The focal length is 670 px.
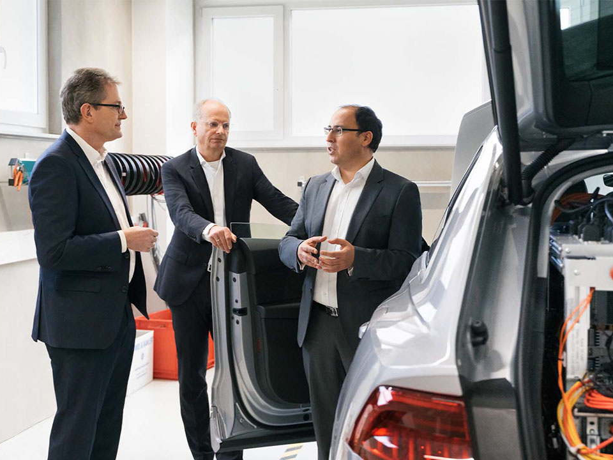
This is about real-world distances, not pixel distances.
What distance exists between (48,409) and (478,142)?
2.57 m

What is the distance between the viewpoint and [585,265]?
1147 millimetres

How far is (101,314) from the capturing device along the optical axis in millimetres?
2171

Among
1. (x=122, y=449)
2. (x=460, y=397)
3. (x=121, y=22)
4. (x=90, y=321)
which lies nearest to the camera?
(x=460, y=397)

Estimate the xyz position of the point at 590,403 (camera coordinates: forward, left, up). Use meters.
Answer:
(1.09, -0.47, -0.28)

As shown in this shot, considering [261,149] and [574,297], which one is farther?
[261,149]

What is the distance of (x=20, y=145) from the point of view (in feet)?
11.0

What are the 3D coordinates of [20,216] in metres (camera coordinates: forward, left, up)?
(3.38, 1.43, 0.07)

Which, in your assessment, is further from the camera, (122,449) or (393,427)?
(122,449)

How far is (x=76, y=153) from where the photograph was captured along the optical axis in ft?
7.16

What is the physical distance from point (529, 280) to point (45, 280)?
1.61 meters

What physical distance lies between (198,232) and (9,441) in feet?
5.06

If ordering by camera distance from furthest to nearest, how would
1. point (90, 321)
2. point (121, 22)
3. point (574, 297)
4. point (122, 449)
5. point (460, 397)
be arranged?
point (121, 22), point (122, 449), point (90, 321), point (574, 297), point (460, 397)

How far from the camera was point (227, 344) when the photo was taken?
2431 mm

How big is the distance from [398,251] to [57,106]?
237 cm

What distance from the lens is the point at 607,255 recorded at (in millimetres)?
1180

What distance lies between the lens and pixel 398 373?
101 cm

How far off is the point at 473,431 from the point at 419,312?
253 millimetres

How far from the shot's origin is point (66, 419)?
2.15m

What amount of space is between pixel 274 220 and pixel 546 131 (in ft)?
12.8

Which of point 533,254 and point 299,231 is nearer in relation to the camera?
point 533,254

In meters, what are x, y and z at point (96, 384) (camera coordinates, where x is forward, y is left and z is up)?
(2.20, 0.68, -0.50)

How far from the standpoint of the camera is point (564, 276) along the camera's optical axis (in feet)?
3.85
